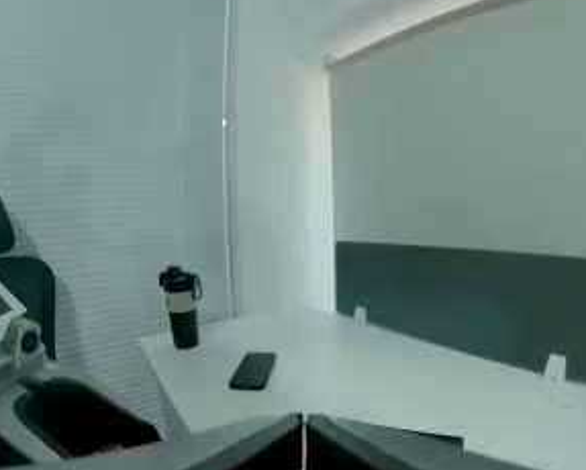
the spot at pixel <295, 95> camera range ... 116.6 cm.
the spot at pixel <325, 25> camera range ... 102.1 cm.
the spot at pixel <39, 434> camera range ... 16.7 cm.
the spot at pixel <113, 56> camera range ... 81.1 cm.
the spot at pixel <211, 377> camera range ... 57.1 cm.
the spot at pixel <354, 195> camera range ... 111.8 cm.
